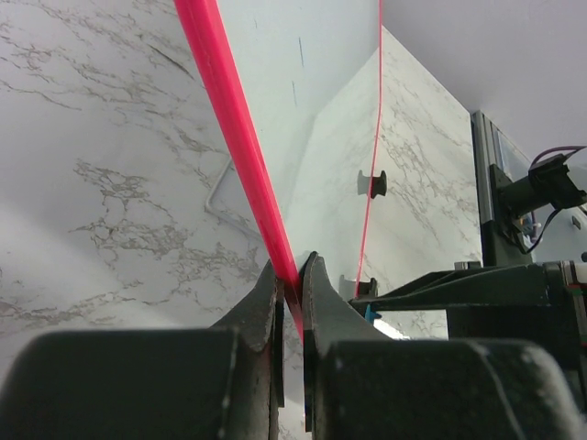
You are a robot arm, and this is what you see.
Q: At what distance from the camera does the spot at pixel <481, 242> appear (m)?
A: The depth is 0.579 m.
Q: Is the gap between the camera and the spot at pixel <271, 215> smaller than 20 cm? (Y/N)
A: Y
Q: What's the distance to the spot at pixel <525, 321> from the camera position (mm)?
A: Around 200 mm.
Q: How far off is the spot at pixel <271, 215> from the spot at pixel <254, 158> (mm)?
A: I'd say 18 mm.
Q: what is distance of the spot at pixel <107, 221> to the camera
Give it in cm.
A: I'd say 24.8 cm.
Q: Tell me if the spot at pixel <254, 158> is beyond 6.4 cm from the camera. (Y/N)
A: Y
